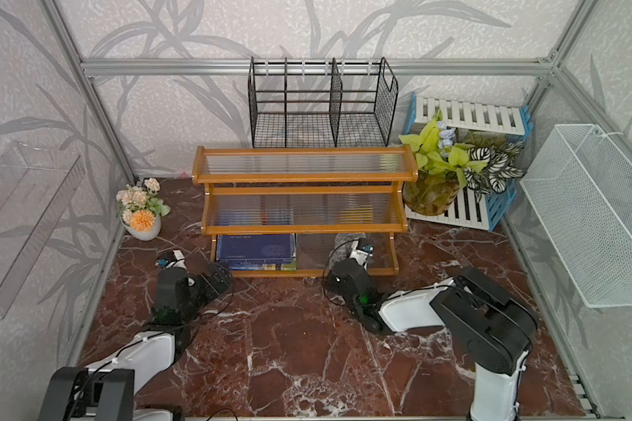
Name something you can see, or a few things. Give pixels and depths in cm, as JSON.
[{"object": "flower pot with orange flowers", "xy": [141, 212], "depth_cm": 99.9}, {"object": "variegated dark leaf plant", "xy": [498, 154], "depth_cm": 91.3}, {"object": "green potted plant", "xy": [442, 168], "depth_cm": 92.7}, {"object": "black wire rack", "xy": [294, 102], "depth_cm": 107.1}, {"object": "white slatted crate blue frame", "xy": [469, 121], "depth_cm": 98.7}]
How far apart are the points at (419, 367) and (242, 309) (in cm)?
43.3
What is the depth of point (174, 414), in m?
0.66
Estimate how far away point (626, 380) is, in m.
0.78
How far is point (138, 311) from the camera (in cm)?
94.2
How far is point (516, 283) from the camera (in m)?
0.99
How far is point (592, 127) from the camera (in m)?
0.81
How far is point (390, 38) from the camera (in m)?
0.93
